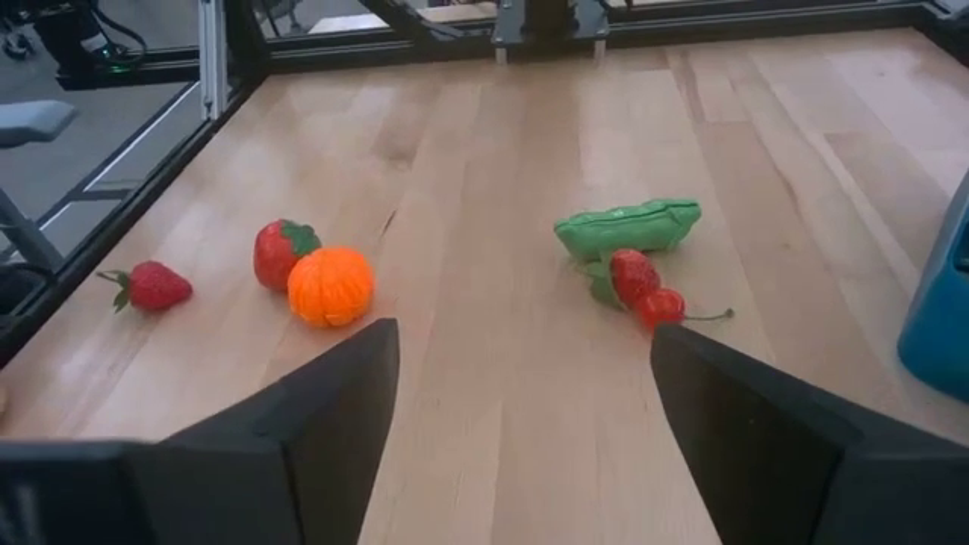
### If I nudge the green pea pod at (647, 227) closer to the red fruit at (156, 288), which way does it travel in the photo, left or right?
Left.

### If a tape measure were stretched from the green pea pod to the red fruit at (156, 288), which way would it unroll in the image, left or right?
Left.

